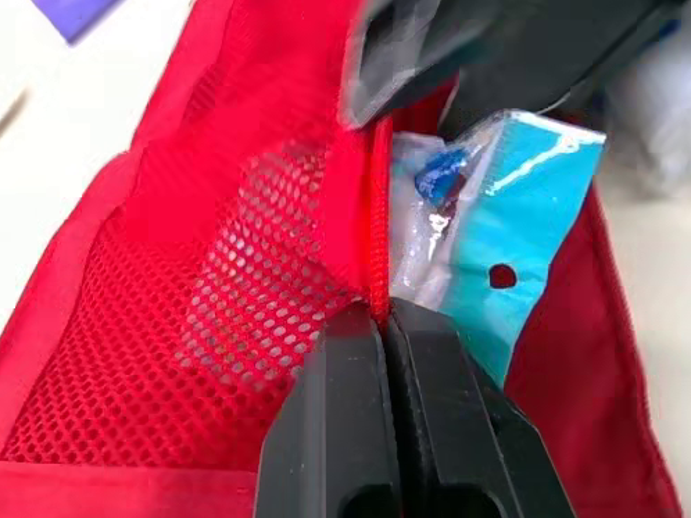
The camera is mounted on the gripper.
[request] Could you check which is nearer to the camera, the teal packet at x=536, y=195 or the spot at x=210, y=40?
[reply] the teal packet at x=536, y=195
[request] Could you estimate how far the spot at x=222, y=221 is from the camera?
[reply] roughly 155 millimetres
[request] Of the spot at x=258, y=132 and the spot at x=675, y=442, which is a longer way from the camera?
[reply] the spot at x=258, y=132
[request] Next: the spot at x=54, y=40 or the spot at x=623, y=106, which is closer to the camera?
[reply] the spot at x=623, y=106
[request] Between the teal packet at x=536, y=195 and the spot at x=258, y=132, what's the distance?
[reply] roughly 96 millimetres
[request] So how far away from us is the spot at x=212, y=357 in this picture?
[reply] roughly 124 millimetres
